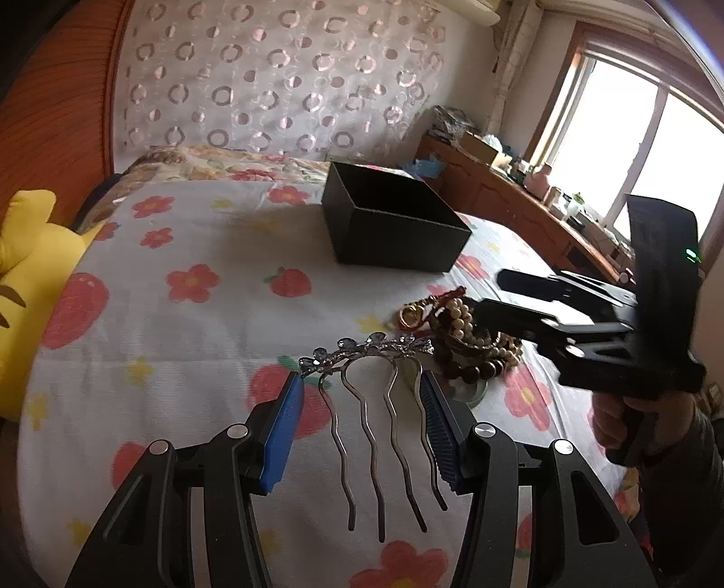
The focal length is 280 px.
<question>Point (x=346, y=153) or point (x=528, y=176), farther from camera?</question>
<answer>point (x=346, y=153)</answer>
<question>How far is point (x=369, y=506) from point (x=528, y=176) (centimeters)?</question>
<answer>198.5 cm</answer>
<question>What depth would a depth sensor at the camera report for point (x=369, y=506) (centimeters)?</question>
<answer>11.7 cm</answer>
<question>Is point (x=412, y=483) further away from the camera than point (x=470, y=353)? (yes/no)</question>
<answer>no</answer>
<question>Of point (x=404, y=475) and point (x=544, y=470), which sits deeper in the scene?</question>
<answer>point (x=404, y=475)</answer>
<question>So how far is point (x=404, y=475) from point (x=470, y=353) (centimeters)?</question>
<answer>9.7 cm</answer>
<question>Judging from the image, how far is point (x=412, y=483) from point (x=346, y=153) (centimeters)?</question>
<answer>220.4 cm</answer>
